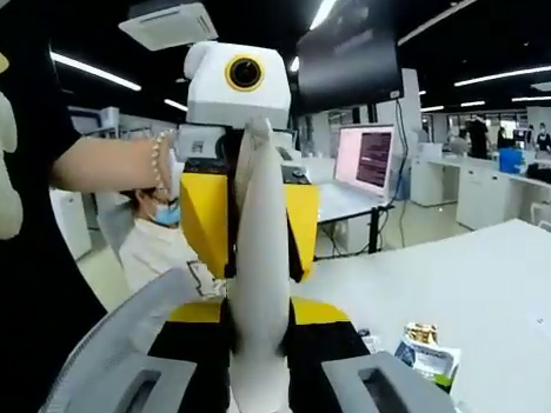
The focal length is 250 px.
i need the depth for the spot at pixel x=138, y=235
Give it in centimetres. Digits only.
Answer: 70.2
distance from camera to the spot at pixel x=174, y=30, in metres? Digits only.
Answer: 2.164
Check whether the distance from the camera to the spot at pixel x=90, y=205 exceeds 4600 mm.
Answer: no
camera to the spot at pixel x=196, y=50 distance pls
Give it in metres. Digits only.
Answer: 0.167
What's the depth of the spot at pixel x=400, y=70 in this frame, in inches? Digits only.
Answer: 18.9
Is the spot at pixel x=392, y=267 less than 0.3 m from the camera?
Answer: no
